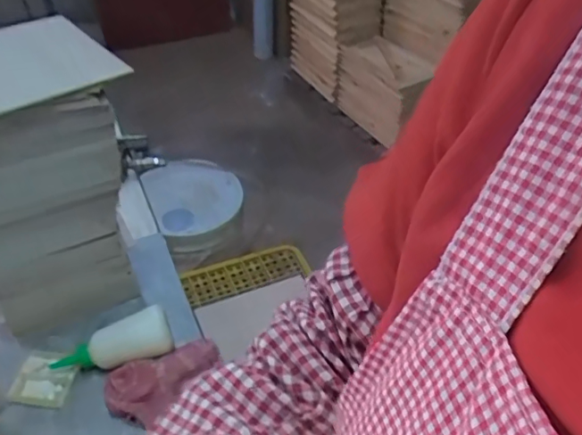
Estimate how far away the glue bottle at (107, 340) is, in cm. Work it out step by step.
Opposite edges: (49, 366), (169, 326)
Real size ~ 16.4 cm
Size in the image = sqrt((169 - 49)**2 + (366 - 326)**2) = 126 px
Focal length ~ 540 px
Distance = focal length * real size / size in the image = 540 * 16.4 / 126 = 70.3 cm
